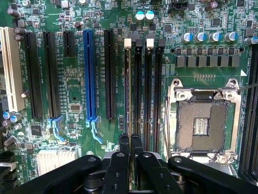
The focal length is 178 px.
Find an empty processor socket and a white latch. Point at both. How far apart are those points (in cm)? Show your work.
Empty processor socket: pixel (202, 122), depth ≈ 18.6 cm
White latch: pixel (127, 43), depth ≈ 16.5 cm
Gap across the image ≈ 11.2 cm
Depth gap = 18.6 − 16.5 = 2.1 cm
Distance = √(gap across the image² + depth gap²) = √(11.2² + 2.1²) = 11.4 cm
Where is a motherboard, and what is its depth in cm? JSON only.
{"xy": [73, 90], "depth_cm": 19.1}
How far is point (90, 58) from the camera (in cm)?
17.5
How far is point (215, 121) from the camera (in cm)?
18.4
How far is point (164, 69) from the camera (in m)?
0.180
